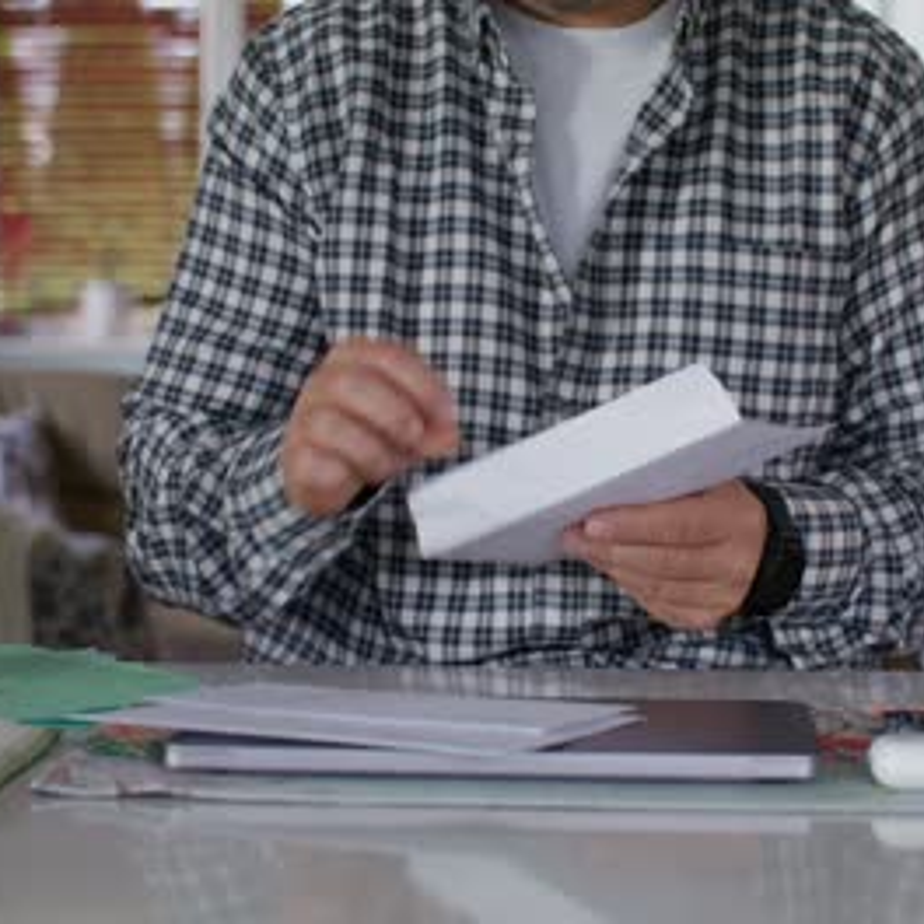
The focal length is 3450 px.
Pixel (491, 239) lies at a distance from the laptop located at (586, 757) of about 2.3 feet.
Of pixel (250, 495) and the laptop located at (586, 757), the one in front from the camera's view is the laptop located at (586, 757).
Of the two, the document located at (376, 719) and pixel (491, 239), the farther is pixel (491, 239).
